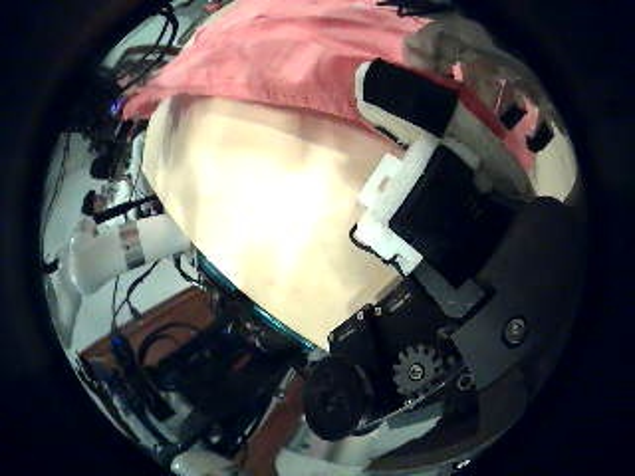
**Which is closer: the spot at pixel column 298, row 258, the spot at pixel column 374, row 169?**
spot at pixel column 374, row 169

**How far away from the viewer does the spot at pixel column 245, row 244 sit (millimetres)? Number only.**
152

**Determine whether the spot at pixel column 334, row 179 or the spot at pixel column 235, row 260 is closer to the camera.**
spot at pixel column 334, row 179

**How far does the camera sit from the spot at pixel column 358, row 282 (millimetres)? Number only.**
111

